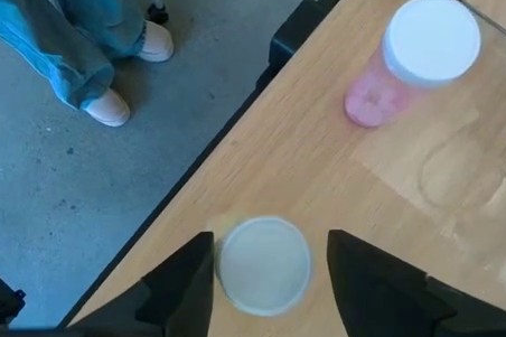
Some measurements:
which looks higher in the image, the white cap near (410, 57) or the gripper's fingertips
the white cap near (410, 57)
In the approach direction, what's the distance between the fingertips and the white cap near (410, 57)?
0.4 inches
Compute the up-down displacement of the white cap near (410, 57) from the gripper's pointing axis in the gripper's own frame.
up by 2.1 inches
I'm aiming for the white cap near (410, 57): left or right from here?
right
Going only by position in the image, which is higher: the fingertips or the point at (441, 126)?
the point at (441, 126)
